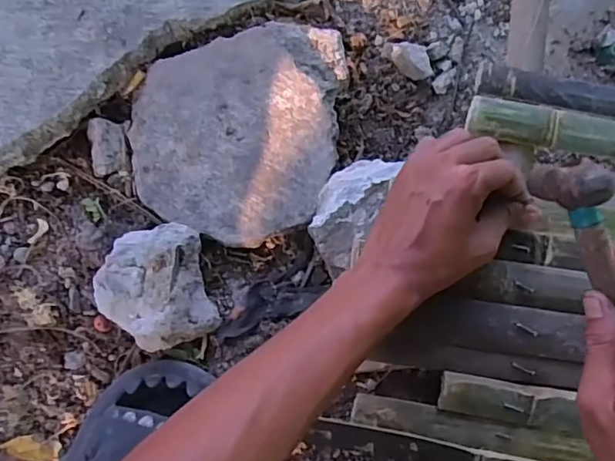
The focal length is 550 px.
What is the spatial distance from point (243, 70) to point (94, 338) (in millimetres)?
282

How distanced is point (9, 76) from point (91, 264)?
18.8 centimetres

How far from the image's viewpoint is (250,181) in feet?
1.617

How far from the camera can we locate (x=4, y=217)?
1.609 ft

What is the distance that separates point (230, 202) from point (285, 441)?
25.3 cm

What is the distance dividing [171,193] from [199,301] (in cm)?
10.2

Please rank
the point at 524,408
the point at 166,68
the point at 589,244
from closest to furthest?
the point at 589,244
the point at 524,408
the point at 166,68

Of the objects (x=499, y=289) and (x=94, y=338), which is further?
(x=94, y=338)

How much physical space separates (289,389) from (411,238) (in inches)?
5.52

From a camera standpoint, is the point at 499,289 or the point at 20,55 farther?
the point at 20,55

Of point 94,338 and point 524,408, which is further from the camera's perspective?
point 94,338

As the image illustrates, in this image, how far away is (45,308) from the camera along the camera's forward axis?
1.569 feet

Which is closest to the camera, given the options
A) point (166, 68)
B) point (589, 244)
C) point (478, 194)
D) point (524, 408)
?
point (589, 244)

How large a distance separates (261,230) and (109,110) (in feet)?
0.638

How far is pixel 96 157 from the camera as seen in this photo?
510 mm

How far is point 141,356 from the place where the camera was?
0.497 metres

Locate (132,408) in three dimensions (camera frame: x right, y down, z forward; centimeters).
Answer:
(-14.7, 14.9, 45.7)

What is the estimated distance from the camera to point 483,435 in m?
0.425

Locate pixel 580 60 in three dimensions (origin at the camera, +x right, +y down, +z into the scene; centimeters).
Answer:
(26.6, -16.5, 53.2)

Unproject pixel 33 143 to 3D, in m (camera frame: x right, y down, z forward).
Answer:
(-0.245, -0.077, 0.488)

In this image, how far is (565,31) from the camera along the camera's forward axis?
0.537m

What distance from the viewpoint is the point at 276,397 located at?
292mm

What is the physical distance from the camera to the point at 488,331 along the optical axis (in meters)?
0.418
